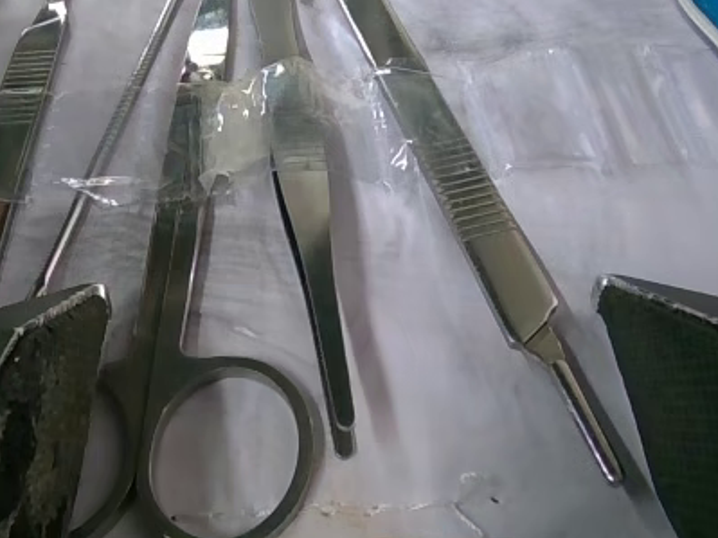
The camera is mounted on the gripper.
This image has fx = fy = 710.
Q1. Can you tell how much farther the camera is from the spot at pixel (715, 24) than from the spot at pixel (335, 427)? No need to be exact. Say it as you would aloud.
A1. Forty-eight millimetres

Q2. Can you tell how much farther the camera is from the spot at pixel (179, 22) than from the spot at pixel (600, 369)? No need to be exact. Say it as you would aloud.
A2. Forty-six millimetres

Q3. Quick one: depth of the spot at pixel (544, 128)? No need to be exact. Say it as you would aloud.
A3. One hundred twenty-two millimetres

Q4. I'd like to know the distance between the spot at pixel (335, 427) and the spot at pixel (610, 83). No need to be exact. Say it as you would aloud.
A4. Eighty millimetres

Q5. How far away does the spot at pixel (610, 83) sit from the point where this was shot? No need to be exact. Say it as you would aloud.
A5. One hundred twenty-eight millimetres

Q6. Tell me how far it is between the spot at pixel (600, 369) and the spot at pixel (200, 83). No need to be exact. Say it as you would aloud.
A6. Eighty-five millimetres

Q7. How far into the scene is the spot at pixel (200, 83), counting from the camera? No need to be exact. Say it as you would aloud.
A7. One hundred thirty millimetres

